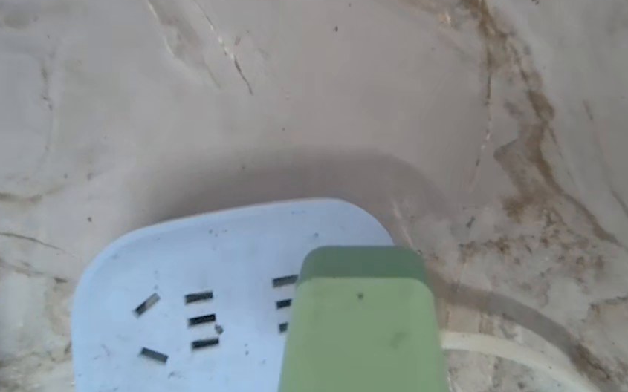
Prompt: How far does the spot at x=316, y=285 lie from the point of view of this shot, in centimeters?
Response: It's 9.0 cm away.

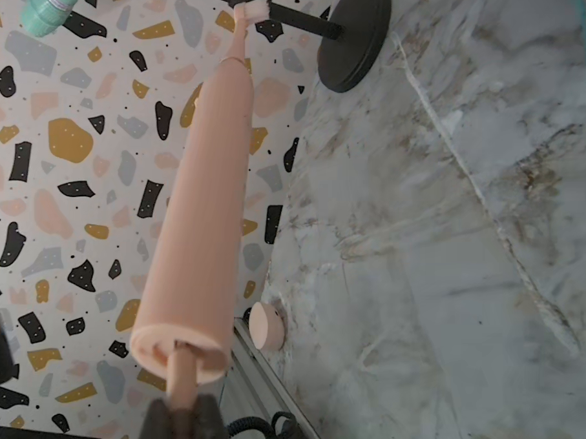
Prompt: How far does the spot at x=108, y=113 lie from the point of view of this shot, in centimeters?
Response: It's 55.5 cm away.

